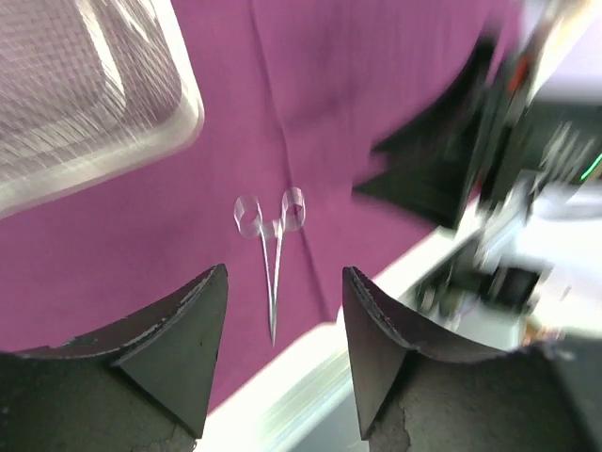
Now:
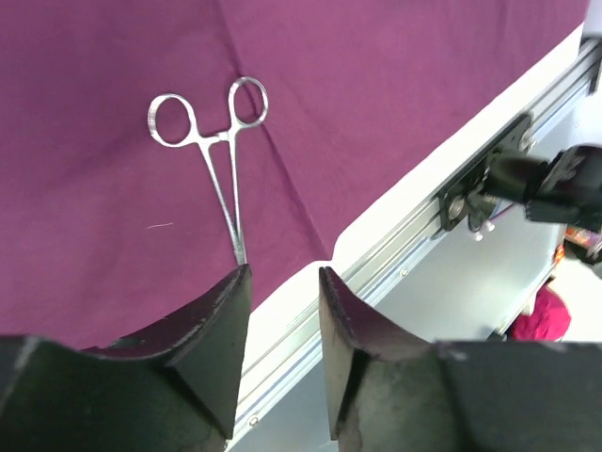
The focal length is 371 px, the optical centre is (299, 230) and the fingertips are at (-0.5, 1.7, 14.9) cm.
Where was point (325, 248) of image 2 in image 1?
[331, 312]
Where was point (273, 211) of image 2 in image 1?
[298, 285]
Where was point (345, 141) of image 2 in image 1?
[347, 244]
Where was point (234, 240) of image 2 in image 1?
[270, 304]
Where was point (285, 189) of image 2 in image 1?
[308, 270]
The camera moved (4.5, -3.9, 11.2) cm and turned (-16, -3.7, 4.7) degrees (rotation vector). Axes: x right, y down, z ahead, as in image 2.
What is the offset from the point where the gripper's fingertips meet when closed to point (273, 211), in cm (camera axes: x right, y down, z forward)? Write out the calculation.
Match in image 1: (298, 285)
Lens distortion: small
Corrected for the turn = (298, 285) rotated by (16, 3.7, -4.7) degrees = (322, 180)
Disparity in x = 322 − 273 = 49 px
Pixels from centre = 322 − 299 = 23 px
Depth = (focal length × move right − pixels from centre × move ahead) / disparity = (371 × 4.5 − 23 × 11.2) / 49 = (1669.5 − 257.6) / 49 = 1411.9 / 49 = 28.8 cm
Right of the camera = (x − centre x) × depth / focal length = (273 − 299) × 28.8 / 371 = -2.0 cm
Down from the camera = (y − centre y) × depth / focal length = (211 − 230) × 28.8 / 371 = -1.5 cm
Offset = (right, down, depth) − fingertips = (-2.0, -1.5, 28.8) − (-0.5, 1.7, 14.9) = (-1.5, -3.2, 13.9) cm
Between the fingers? no
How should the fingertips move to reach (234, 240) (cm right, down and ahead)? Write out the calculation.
Match in image 1: (270, 304)
Lens distortion: small
Corrected for the turn = (270, 304) rotated by (16, 3.7, -4.7) degrees = (296, 200)
Disparity in x = 296 − 234 = 62 px
Pixels from centre = 296 − 299 = -3 px
Depth = (focal length × move right − pixels from centre × move ahead) / disparity = (371 × 4.5 − (-3) × 11.2) / 62 = (1669.5 − (-33.6)) / 62 = 1703.1 / 62 = 27.5 cm
Right of the camera = (x − centre x) × depth / focal length = (234 − 299) × 27.5 / 371 = -4.8 cm
Down from the camera = (y − centre y) × depth / focal length = (240 − 230) × 27.5 / 371 = 0.7 cm
Offset = (right, down, depth) − fingertips = (-4.8, 0.7, 27.5) − (-0.5, 1.7, 14.9) = (-4.3, -1.0, 12.6) cm
Between the fingers? no
